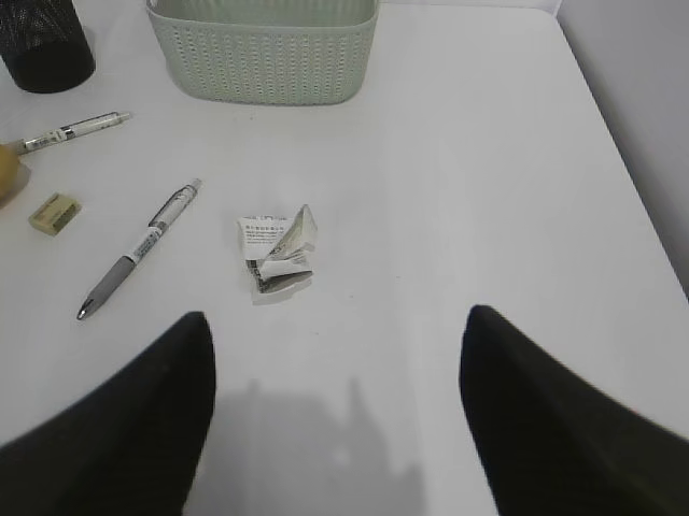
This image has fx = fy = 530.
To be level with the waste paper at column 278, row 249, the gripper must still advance 0.255 meters.
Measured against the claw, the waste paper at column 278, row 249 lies left.
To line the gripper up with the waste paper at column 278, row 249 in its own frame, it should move 0.043 meters left and 0.097 meters down.
